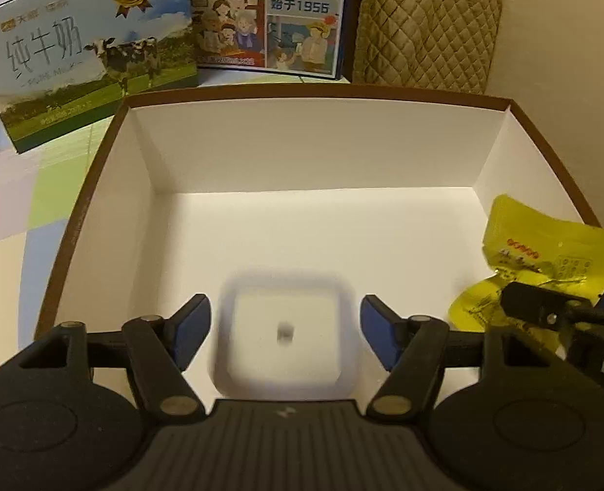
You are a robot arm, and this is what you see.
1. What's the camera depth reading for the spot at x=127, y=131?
About 25.2 centimetres.
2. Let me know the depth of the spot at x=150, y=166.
About 30.3 centimetres.
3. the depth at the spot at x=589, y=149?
About 56.1 centimetres.
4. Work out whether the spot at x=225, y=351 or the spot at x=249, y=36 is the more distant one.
The spot at x=249, y=36.
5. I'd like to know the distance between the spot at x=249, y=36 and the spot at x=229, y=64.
About 5.7 centimetres.
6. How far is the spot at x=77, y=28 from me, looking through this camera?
About 29.7 centimetres.
